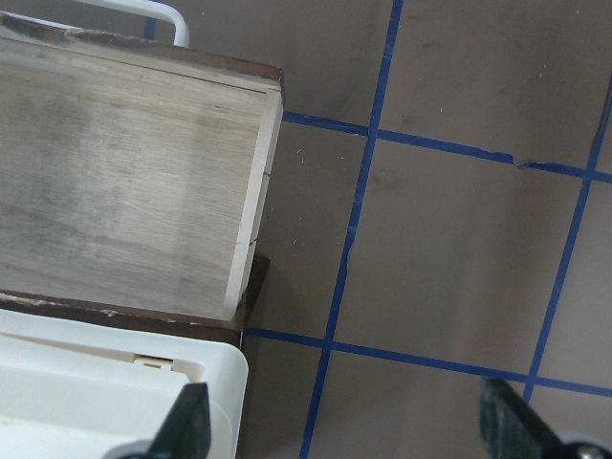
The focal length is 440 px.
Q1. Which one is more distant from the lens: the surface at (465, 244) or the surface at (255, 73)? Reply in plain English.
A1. The surface at (465, 244) is the farther one.

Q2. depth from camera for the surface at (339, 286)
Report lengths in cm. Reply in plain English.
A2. 49 cm.

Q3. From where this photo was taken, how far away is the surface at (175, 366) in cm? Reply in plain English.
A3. Around 25 cm.

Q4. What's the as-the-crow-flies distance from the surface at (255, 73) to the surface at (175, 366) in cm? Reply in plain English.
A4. About 19 cm, straight-line.

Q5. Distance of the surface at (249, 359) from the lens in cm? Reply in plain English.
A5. Roughly 50 cm.

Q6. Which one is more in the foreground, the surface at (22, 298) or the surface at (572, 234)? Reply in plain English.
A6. The surface at (22, 298) is in front.

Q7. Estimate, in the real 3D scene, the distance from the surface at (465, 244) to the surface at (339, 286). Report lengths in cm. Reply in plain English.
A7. Somewhere around 14 cm.

